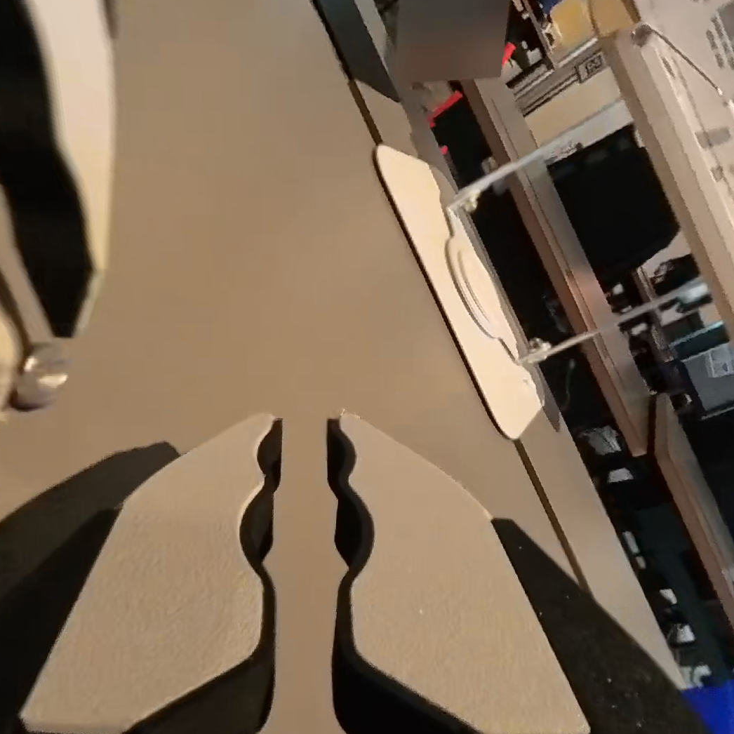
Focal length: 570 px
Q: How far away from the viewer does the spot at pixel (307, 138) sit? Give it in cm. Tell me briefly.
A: From the lens, the spot at pixel (307, 138) is about 33.4 centimeters away.
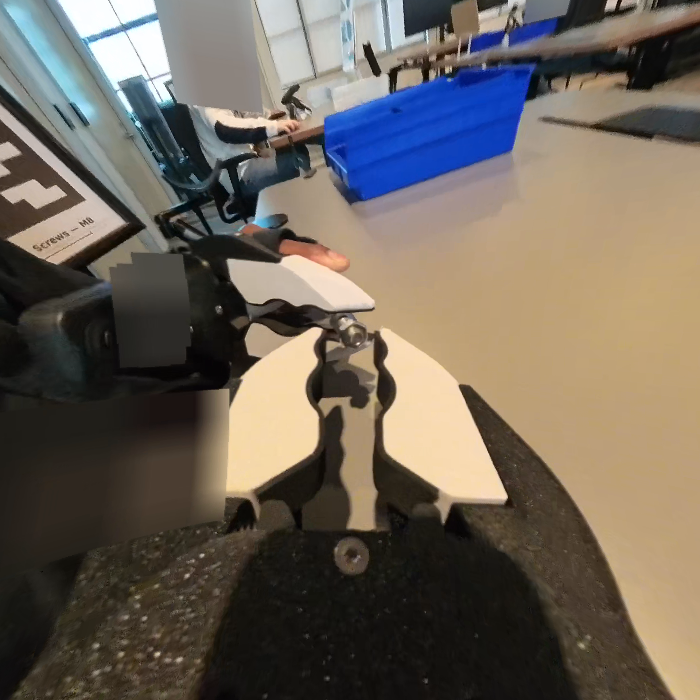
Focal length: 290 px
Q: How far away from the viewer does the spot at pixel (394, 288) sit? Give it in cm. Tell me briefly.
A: From the lens, the spot at pixel (394, 288) is about 30.1 centimeters away.
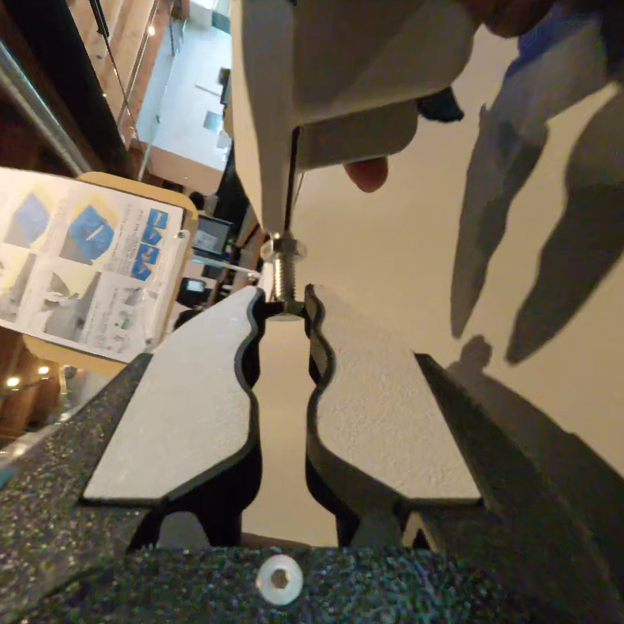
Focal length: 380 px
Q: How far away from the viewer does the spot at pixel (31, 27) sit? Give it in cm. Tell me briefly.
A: From the lens, the spot at pixel (31, 27) is about 293.8 centimeters away.
